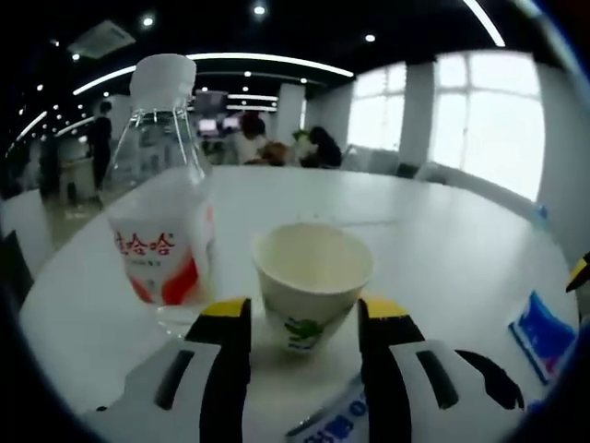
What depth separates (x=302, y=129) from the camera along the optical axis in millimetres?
3225

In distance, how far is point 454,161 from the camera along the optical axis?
6.139 ft

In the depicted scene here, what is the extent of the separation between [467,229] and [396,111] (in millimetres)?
3175

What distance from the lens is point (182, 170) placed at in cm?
6.9

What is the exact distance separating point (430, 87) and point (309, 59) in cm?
260.0

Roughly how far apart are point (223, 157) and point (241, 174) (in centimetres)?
240.5

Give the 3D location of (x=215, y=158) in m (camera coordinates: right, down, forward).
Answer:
(-1.475, -0.980, 2.963)

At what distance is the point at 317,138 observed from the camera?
241.6 cm

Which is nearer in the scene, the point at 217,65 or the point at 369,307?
the point at 369,307

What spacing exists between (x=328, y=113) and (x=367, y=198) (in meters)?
5.12

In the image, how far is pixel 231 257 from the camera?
0.22m

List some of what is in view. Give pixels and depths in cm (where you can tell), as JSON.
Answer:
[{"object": "white table", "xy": [462, 248], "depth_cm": 29.0}, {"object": "clear plastic bottle", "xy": [162, 194]}, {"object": "paper cup", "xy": [311, 277]}]

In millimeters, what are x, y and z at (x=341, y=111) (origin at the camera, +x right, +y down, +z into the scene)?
(951, -2590, 4264)

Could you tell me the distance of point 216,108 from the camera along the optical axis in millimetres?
2470

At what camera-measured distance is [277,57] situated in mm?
2713

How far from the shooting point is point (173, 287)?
2.71 inches

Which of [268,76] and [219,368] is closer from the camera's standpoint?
[219,368]

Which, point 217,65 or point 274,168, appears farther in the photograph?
point 217,65
